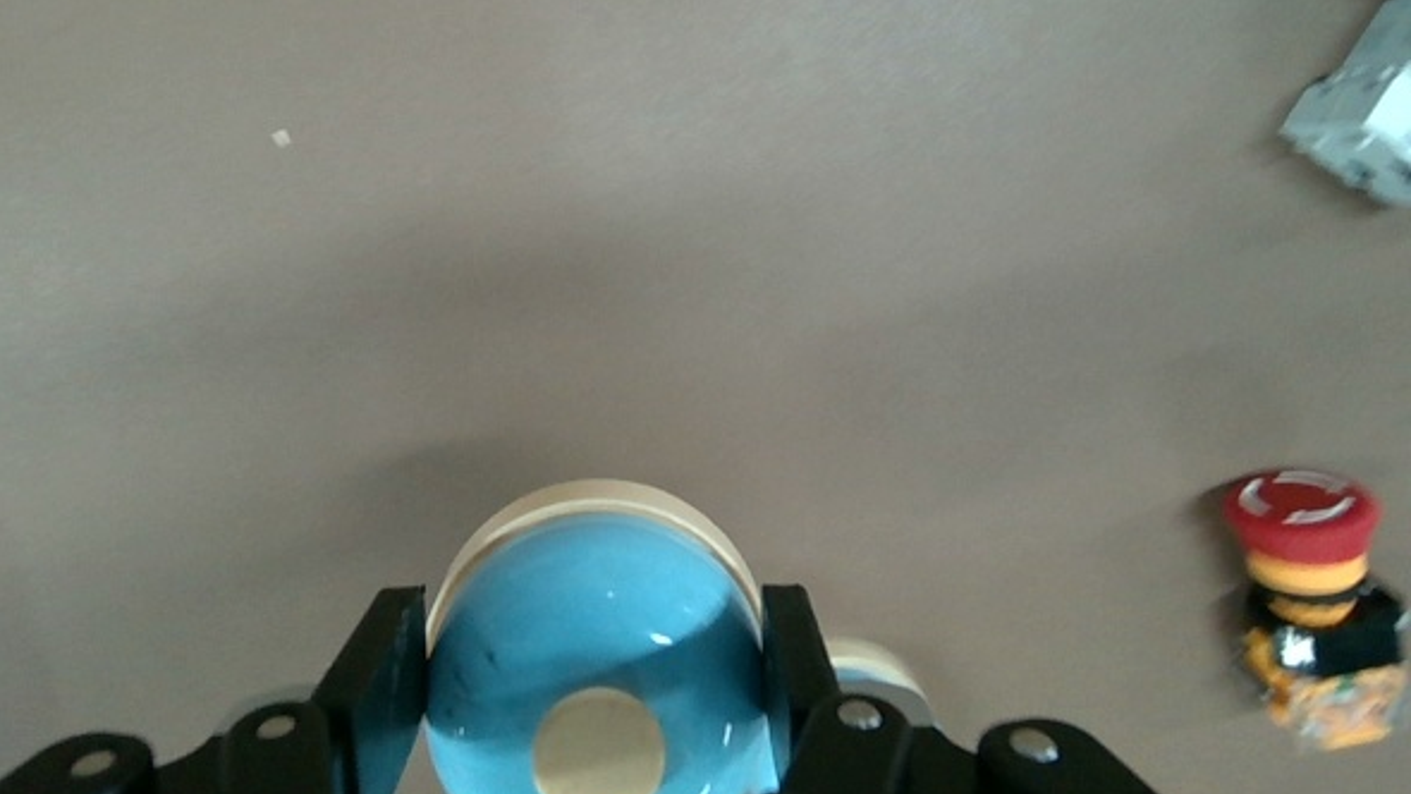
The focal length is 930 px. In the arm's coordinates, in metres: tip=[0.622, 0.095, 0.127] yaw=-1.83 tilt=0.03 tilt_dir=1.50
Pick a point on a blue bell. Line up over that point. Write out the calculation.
Blue bell: pixel (591, 675)
Spot straight below the gripper: (590, 627)
Error right in the image ~ 0.003 m
Error up in the image ~ 0.008 m (as if seen from straight overhead; perspective puts the point's pixel below the landing spot)
Image right, in the arm's axes = (cos(yaw), sin(yaw)) = (cos(-1.83), sin(-1.83)) = (-0.256, -0.967)
Image up, in the arm's axes = (-sin(yaw), cos(yaw)) = (0.967, -0.256)
Move = error right * image right + error up * image up = 0.003 * (-0.256, -0.967) + 0.008 * (0.967, -0.256) = (0.007, -0.005) m
New position = tip + move = (0.622, 0.095) + (0.007, -0.005) = (0.629, 0.090) m
Length of the move = sqrt(0.007**2 + (-0.005)**2) = 0.009 m
Lined up before moving (within 0.02 m)? 0.009 < 0.02, so yes
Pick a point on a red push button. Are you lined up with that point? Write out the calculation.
Red push button: pixel (1311, 601)
Spot straight below the gripper: (590, 627)
Error right in the image ~ 0.203 m
Error up in the image ~ -0.049 m (as if seen from straight overhead; perspective puts the point's pixel above the landing spot)
Image right, in the arm's axes = (cos(yaw), sin(yaw)) = (cos(-1.83), sin(-1.83)) = (-0.256, -0.967)
Image up, in the arm's axes = (-sin(yaw), cos(yaw)) = (0.967, -0.256)
Move = error right * image right + error up * image up = 0.203 * (-0.256, -0.967) + (-0.049) * (0.967, -0.256) = (-0.099, -0.184) m
New position = tip + move = (0.622, 0.095) + (-0.099, -0.184) = (0.523, -0.089) m
Length of the move = sqrt((-0.099)**2 + (-0.184)**2) = 0.209 m
Lined up (within 0.02 m)? 0.209 >= 0.02, so no
